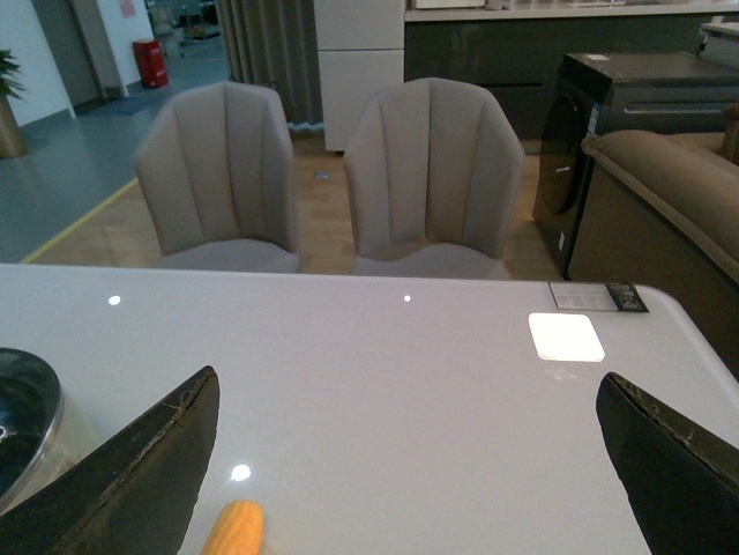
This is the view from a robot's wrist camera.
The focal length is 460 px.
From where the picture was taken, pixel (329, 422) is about 53.4 cm away.
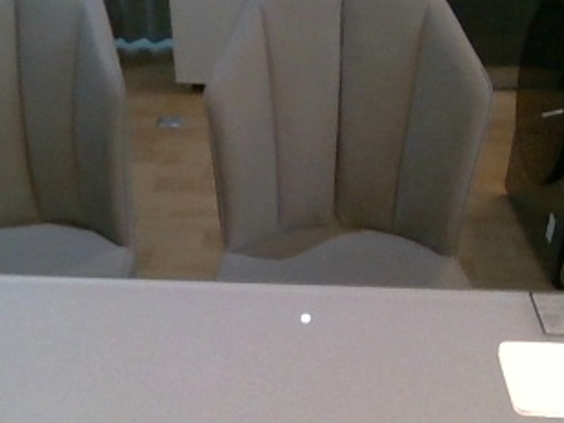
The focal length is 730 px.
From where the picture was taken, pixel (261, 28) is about 114.8 cm away.
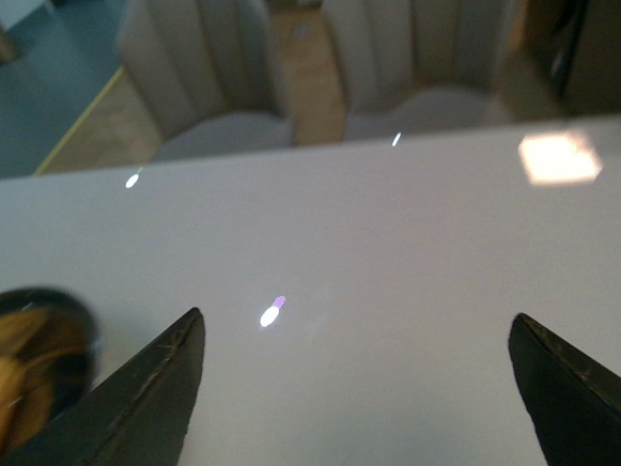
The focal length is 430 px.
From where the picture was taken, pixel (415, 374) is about 42.7 cm away.
